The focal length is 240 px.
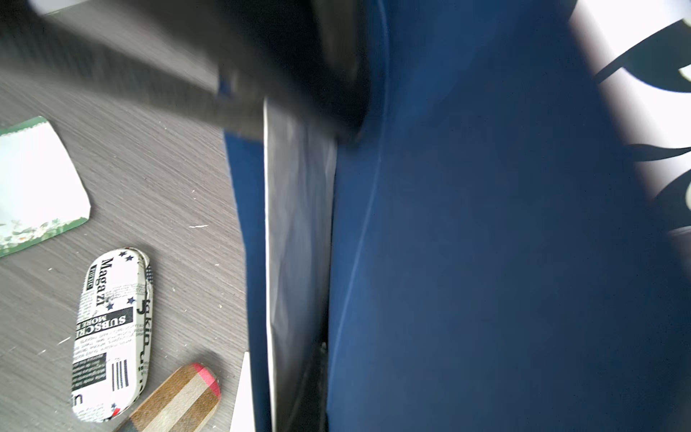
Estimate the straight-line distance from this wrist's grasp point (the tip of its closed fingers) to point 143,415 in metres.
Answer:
0.261

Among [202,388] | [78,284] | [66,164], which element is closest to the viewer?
[202,388]

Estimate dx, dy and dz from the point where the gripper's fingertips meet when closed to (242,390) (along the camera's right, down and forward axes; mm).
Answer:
(-108, 141, 193)

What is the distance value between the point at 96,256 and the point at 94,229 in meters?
0.036

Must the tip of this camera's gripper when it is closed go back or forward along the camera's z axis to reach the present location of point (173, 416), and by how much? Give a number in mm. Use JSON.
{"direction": "forward", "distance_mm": 140}

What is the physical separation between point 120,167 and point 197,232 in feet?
0.475

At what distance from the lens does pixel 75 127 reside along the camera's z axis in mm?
357

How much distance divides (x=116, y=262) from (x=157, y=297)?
58 mm

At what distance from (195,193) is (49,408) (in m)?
0.259

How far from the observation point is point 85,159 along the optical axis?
1.126 ft

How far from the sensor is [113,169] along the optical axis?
0.349 meters

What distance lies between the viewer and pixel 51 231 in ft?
0.964

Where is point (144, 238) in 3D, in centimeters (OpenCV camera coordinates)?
(-25.3, 2.5, 32.5)

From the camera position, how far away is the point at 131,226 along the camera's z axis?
326mm

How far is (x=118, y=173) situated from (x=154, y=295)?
17.9 centimetres

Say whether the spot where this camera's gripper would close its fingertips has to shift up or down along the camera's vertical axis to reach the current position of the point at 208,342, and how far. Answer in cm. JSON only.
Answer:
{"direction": "down", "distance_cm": 9.3}

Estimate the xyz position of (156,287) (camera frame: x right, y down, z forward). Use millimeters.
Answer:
(-224, 82, 306)

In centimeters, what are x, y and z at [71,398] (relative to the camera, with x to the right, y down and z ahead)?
(-26.4, 17.1, 24.4)

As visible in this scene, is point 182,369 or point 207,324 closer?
point 182,369

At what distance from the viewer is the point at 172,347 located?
28.6 cm

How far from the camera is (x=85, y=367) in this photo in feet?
0.773

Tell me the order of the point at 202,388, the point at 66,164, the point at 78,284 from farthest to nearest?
the point at 66,164 > the point at 78,284 > the point at 202,388

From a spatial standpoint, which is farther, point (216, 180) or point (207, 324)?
point (216, 180)

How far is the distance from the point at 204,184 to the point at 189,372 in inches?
9.55

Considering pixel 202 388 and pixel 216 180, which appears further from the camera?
pixel 216 180

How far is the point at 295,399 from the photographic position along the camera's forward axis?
61 millimetres

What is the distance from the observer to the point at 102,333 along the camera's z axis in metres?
0.247
